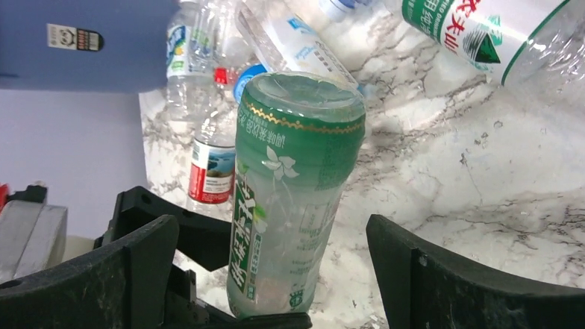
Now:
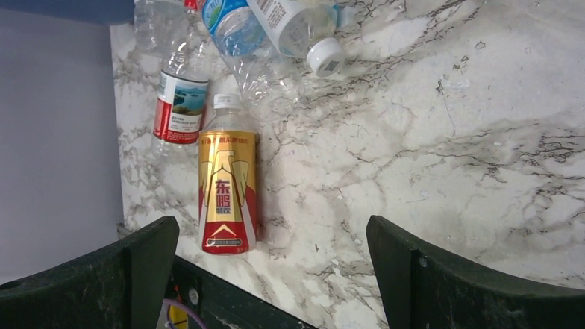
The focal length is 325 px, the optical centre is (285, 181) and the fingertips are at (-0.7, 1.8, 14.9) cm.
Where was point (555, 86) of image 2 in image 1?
[574, 164]
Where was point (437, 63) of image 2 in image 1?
[459, 137]
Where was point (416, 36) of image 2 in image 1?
[437, 113]
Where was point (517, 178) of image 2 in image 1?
[547, 246]
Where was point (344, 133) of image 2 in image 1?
[374, 197]
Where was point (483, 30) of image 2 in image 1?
[499, 111]
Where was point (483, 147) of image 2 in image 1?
[511, 215]
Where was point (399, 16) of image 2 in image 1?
[419, 94]
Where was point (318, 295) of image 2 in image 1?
out of view
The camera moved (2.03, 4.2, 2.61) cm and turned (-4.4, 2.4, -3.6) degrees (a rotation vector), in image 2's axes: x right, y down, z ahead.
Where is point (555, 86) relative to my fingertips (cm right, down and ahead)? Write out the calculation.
Match in image 1: (574, 164)
Lens distortion: small
Without the rotation = (574, 164) rotated by (4.4, -2.4, 3.6) degrees = (553, 157)
Disparity in y = 157 - 86 = 71 px
Pixels from centre = 157 - 181 = -24 px
Depth = (focal length * move down - pixels from centre * move ahead) / disparity = (325 * 4.2 - (-24) * 2.61) / 71 = (1365 - (-62.64)) / 71 = 1427.64 / 71 = 20.1 cm
Right of the camera ~ 17.0 cm
Down from the camera ~ -5.9 cm
Offset = (right, down, depth) - fingertips = (17.0, -5.9, 20.1) - (-0.7, 1.8, 14.9) = (17.7, -7.7, 5.2) cm
Between the fingers? no
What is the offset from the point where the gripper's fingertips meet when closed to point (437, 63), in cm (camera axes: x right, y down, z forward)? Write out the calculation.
Match in image 1: (459, 137)
Lens distortion: small
Without the rotation = (459, 137) rotated by (4.4, -2.4, 3.6) degrees = (447, 123)
Disparity in y = 123 - 63 = 60 px
Pixels from centre = 123 - 181 = -58 px
Depth = (focal length * move down - pixels from centre * move ahead) / disparity = (325 * 4.2 - (-58) * 2.61) / 60 = (1365 - (-151.38)) / 60 = 1516.38 / 60 = 25.3 cm
Right of the camera ~ 12.0 cm
Down from the camera ~ -9.3 cm
Offset = (right, down, depth) - fingertips = (12.0, -9.3, 25.3) - (-0.7, 1.8, 14.9) = (12.7, -11.1, 10.4) cm
Between the fingers? no
